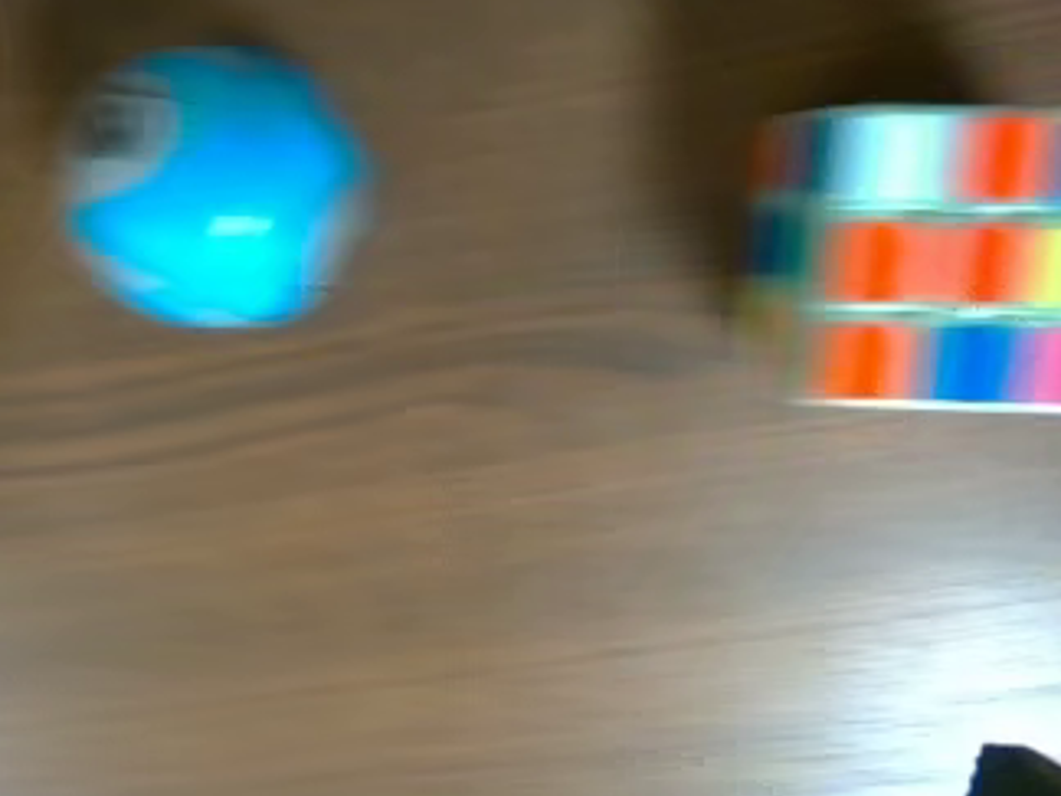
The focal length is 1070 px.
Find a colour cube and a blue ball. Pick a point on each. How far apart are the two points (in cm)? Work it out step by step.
Colour cube: at (964, 224), depth: about 19.3 cm
Blue ball: at (214, 158), depth: about 20.5 cm
Difference in the image plane: about 14.0 cm
Depth difference = 20.5 - 19.3 = 1.2 cm
Distance = sqrt(difference in the image plane^2 + depth difference^2) = sqrt(14.0^2 + 1.2^2) = 14.1 cm
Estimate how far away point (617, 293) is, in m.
0.26
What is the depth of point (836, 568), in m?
0.27
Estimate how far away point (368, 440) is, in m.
0.27
